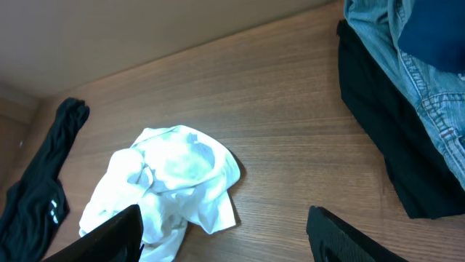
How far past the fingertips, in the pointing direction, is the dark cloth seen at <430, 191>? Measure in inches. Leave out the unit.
4.0
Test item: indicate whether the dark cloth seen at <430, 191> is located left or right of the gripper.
right
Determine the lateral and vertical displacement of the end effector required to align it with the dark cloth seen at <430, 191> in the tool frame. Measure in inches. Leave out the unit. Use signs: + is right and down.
(7.3, 2.8)
